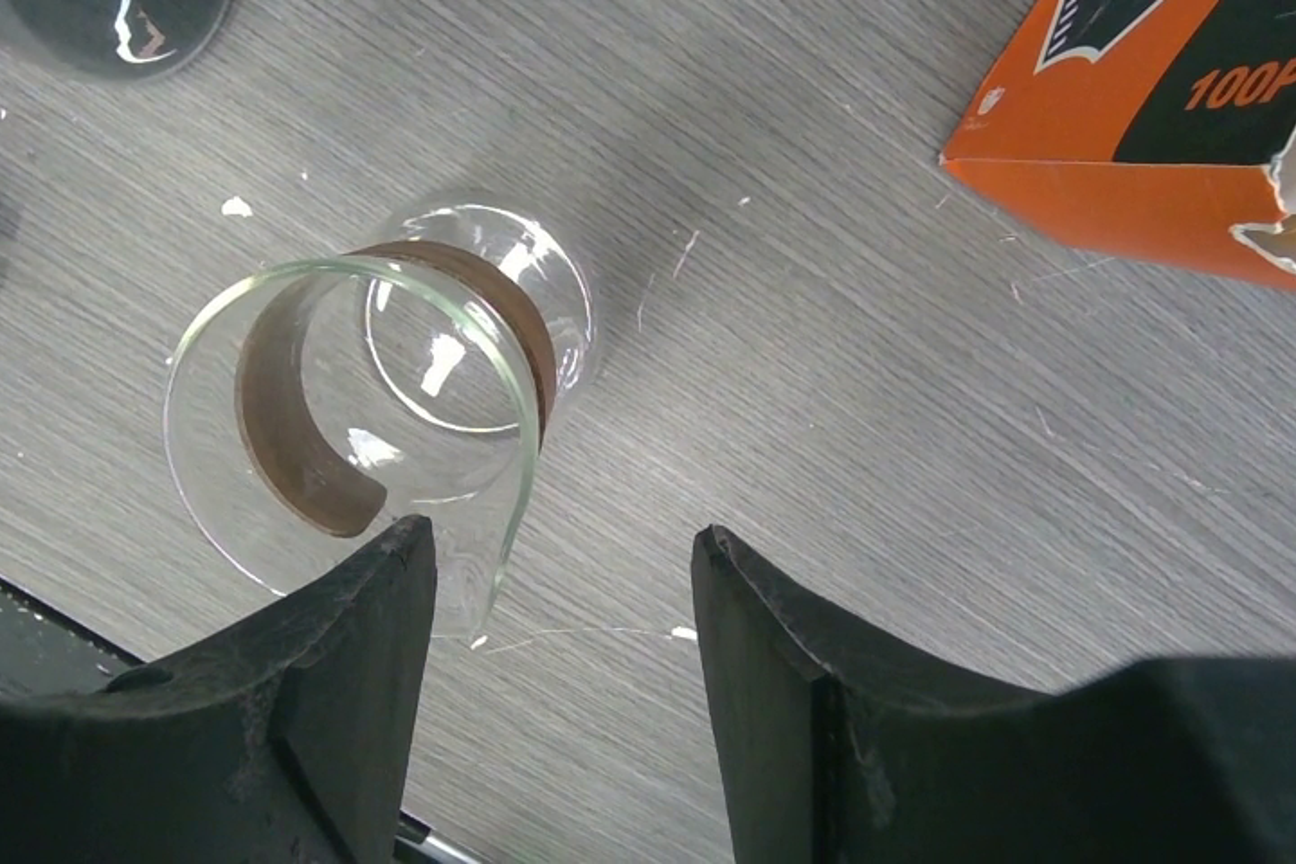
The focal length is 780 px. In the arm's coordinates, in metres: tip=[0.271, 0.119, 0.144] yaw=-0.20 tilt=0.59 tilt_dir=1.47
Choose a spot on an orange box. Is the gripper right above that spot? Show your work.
Orange box: pixel (1151, 134)
Where the gripper would land: (590, 387)
Gap right in the picture ~ 0.113 m
Gap up in the picture ~ 0.075 m
Picture right, in the arm's axes = (cos(yaw), sin(yaw)) = (cos(-0.20), sin(-0.20)) = (0.980, -0.199)
Picture up, in the arm's axes = (-sin(yaw), cos(yaw)) = (0.199, 0.980)
Move = gap right * picture right + gap up * picture up = 0.113 * (0.980, -0.199) + 0.075 * (0.199, 0.980) = (0.126, 0.051) m
Goal = tip + move = (0.271, 0.119) + (0.126, 0.051) = (0.397, 0.170) m
Distance to move = sqrt(0.126**2 + 0.051**2) = 0.136 m
Lined up (within 0.02 m)? 0.136 >= 0.02, so no
